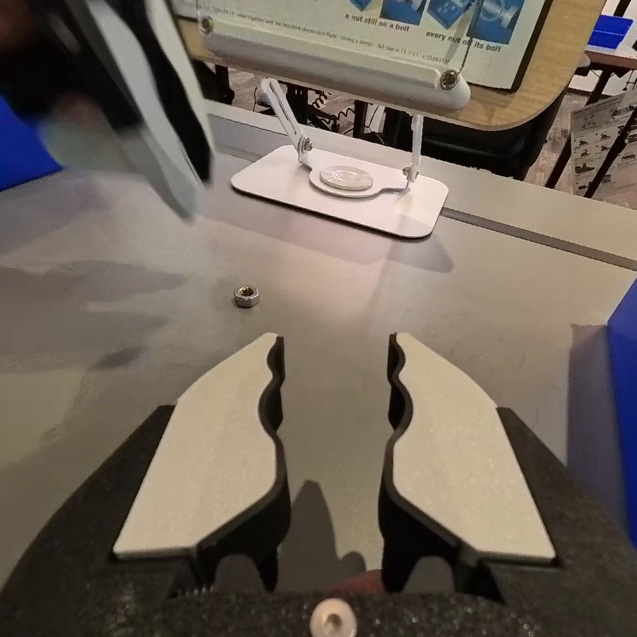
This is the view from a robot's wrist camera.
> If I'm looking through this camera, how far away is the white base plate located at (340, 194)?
around 16.8 in
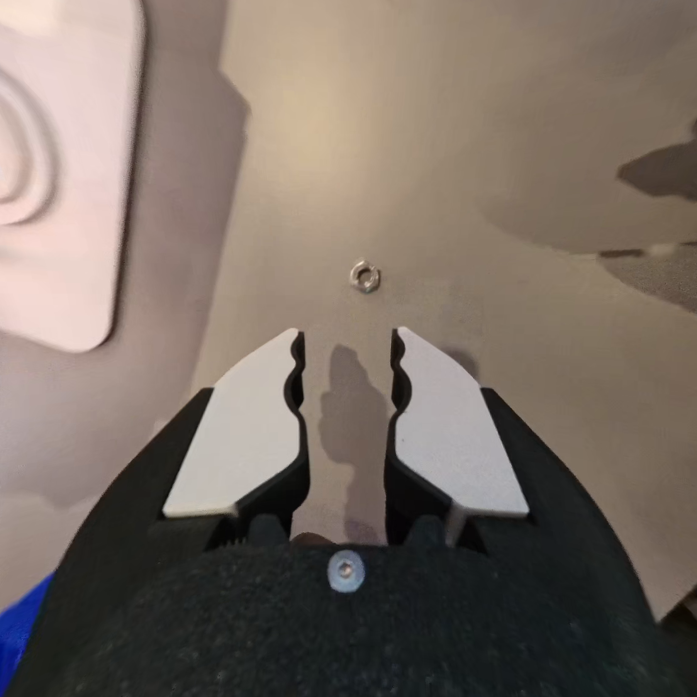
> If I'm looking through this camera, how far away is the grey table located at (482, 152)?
around 6.9 in
